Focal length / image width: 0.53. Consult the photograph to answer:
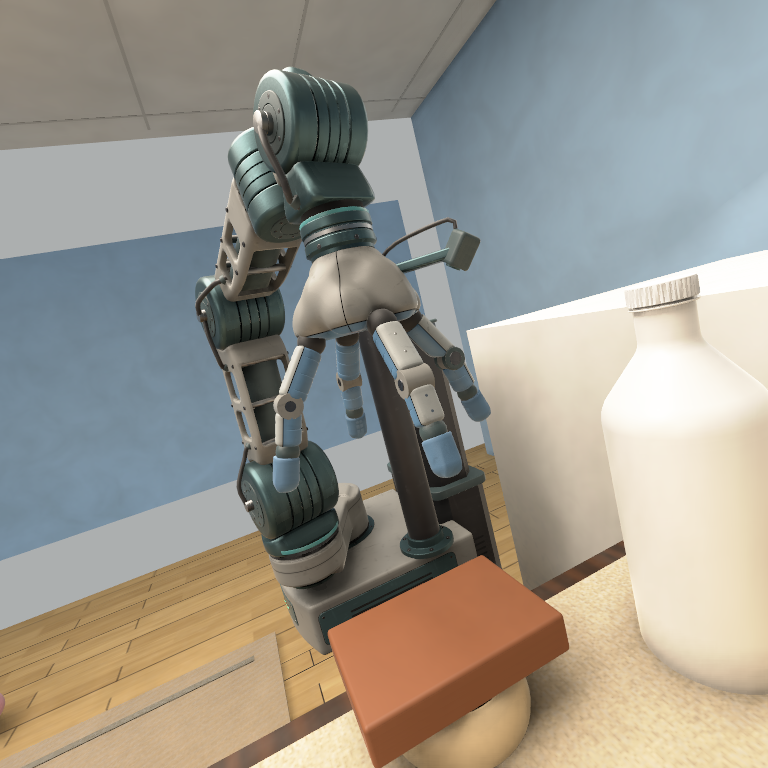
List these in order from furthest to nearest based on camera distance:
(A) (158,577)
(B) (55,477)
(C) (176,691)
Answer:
(B) (55,477), (A) (158,577), (C) (176,691)

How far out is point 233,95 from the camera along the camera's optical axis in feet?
7.79

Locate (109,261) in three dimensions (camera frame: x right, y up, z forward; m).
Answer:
(-2.726, 1.216, 4.165)

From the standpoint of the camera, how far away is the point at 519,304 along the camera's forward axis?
2.63 metres

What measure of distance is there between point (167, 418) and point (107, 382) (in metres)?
0.66

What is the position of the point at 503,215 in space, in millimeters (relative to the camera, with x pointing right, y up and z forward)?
(724, 1020, 2540)

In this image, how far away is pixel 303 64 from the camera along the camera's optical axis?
2.26 meters

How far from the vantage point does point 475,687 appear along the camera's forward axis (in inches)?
12.53

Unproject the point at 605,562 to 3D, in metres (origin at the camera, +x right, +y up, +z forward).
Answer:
(0.283, -0.228, 0.537)

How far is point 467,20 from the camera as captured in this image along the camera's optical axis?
7.368 ft

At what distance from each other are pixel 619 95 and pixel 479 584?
2094mm

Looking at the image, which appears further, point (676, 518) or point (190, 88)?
point (190, 88)

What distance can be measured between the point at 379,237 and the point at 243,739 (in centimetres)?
478.4

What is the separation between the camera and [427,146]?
306.8cm

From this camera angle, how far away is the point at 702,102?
146.9 cm

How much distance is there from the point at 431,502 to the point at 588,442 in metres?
0.28

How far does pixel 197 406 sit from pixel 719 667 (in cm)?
473.9

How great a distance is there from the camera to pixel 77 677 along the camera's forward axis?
197.7 centimetres

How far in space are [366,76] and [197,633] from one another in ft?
10.55

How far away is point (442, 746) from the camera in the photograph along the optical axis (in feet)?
1.05

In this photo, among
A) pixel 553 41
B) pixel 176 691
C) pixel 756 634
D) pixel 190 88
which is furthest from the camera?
pixel 190 88

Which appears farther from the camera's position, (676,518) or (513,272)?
(513,272)

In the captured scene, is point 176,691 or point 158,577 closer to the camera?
point 176,691
